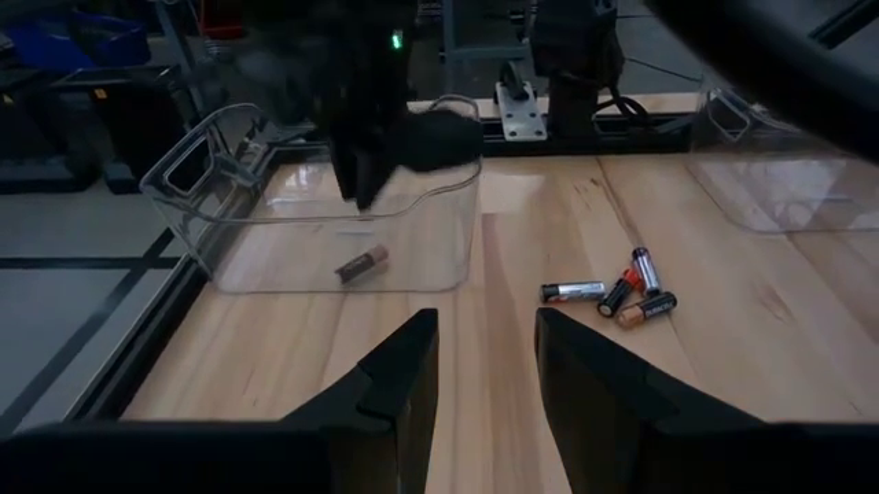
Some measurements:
- If the hand sits mid-frame, which side of it, right or left, has less room to spare because of the small black-and-copper cylindrical battery at x=657, y=303?
- Right.
- To put the small black-and-copper cylindrical battery at x=657, y=303 at the image centre by turning the camera, should the camera turn left or right?
- Right.
